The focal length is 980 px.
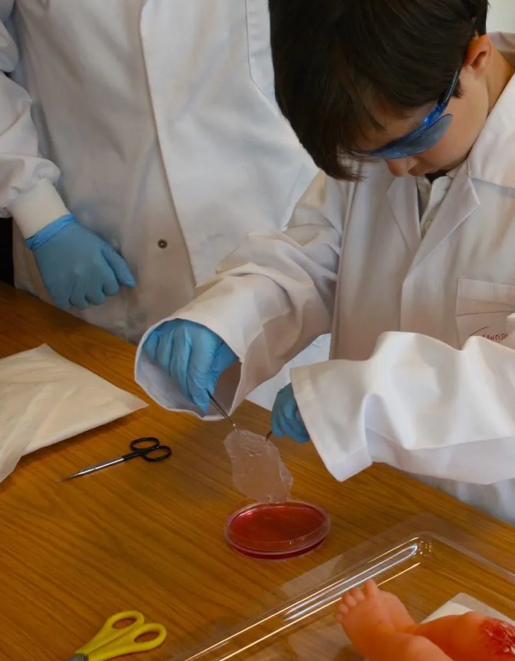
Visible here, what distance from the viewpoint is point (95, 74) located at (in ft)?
4.93

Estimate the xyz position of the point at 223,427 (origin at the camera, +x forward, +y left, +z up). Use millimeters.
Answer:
(1185, 40, -116)

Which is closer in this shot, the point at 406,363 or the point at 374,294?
the point at 406,363

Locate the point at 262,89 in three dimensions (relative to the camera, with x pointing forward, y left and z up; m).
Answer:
(1.53, -0.01, 0.38)

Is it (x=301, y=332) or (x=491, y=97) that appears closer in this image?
(x=491, y=97)

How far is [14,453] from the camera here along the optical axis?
44.9 inches

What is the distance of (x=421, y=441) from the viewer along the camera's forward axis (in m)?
0.87

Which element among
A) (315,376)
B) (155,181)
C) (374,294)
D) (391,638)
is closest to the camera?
(391,638)

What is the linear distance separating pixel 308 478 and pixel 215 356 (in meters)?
0.18

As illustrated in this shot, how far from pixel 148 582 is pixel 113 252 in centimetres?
74

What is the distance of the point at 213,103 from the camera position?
1.52 meters

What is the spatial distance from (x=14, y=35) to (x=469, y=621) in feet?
4.05

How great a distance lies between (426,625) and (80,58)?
1.04 meters

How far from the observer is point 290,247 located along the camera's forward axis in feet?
4.10

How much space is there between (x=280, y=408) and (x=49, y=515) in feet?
0.95

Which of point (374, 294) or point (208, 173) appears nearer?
point (374, 294)

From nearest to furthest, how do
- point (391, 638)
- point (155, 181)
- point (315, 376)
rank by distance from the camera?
point (391, 638) < point (315, 376) < point (155, 181)

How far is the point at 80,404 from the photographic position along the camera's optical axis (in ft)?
4.04

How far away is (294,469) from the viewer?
3.57 feet

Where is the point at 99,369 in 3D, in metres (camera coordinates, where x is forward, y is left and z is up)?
(1.37, 0.22, -0.05)

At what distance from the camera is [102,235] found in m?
1.62

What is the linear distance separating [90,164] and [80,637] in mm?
891

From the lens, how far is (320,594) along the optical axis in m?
0.88
